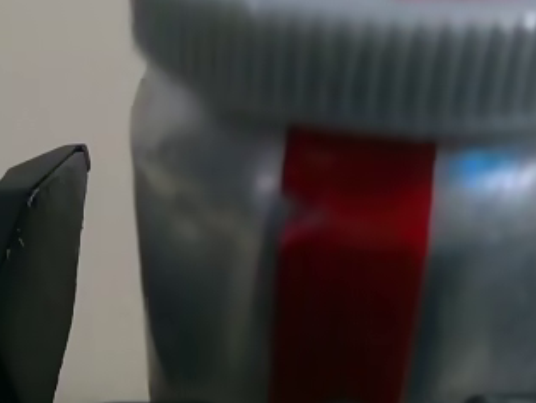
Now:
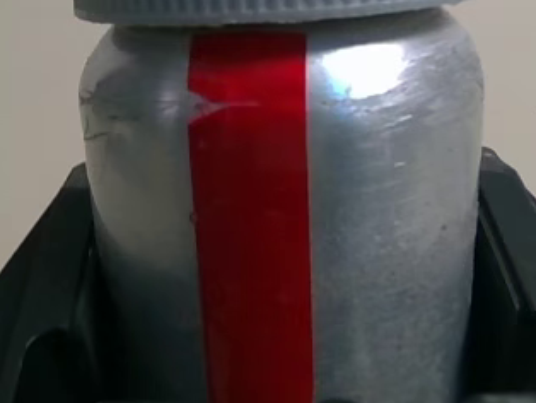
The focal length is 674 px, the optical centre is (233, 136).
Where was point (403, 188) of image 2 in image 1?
moved
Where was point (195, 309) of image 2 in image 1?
moved
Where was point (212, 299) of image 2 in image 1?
moved
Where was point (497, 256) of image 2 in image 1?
on the gripper
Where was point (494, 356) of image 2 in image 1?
on the gripper
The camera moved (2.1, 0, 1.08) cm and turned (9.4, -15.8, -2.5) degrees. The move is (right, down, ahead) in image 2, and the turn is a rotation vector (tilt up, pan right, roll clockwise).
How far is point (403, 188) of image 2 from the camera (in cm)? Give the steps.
Same point in image 1: it moved, so can't triangulate
Depth ≈ 7.7 cm
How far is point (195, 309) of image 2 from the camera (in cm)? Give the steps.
Same point in image 1: it moved, so can't triangulate
Depth ≈ 8.0 cm
